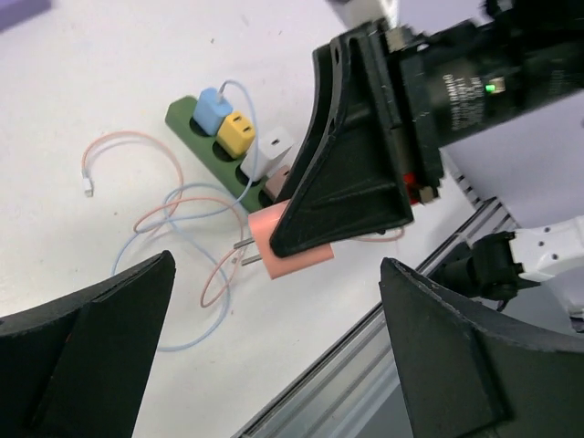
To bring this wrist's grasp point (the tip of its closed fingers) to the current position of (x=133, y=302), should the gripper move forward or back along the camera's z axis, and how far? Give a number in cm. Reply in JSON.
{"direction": "back", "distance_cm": 3.8}

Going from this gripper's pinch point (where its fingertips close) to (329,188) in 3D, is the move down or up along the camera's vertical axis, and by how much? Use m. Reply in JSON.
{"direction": "up", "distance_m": 0.036}

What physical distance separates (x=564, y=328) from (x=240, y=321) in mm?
685

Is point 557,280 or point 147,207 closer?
point 147,207

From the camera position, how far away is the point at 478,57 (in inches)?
6.94

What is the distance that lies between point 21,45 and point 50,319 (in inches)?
20.34

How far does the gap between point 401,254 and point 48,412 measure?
1.861ft

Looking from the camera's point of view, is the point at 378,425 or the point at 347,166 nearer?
the point at 347,166

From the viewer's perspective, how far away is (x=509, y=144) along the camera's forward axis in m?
0.707

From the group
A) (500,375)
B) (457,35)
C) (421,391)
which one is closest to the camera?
(500,375)

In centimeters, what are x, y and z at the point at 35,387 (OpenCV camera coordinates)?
(-5.0, 3.2, 6.9)

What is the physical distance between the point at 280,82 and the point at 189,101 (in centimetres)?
19.8

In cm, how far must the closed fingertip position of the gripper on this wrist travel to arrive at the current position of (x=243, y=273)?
31.6

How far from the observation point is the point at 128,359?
0.108 m

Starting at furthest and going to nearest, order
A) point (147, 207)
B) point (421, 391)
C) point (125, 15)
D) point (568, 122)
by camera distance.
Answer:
point (568, 122) → point (125, 15) → point (147, 207) → point (421, 391)

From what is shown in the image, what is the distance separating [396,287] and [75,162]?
420mm

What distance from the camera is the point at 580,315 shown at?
72.4 centimetres

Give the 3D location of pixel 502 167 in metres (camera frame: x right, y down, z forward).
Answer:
(0.440, -0.112, 0.737)

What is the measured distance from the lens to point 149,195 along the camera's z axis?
44.0 centimetres

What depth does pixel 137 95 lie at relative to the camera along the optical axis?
1.589ft

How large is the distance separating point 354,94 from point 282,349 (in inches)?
13.80

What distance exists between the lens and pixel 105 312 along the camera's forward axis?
9.5 centimetres

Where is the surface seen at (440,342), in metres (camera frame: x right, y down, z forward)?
(0.037, 0.030, 0.089)

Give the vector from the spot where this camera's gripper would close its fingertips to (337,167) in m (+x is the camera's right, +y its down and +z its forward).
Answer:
(0.031, -0.046, 0.041)

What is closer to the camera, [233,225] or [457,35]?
[457,35]

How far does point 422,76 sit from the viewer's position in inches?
6.46

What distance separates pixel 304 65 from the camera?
2.169 feet
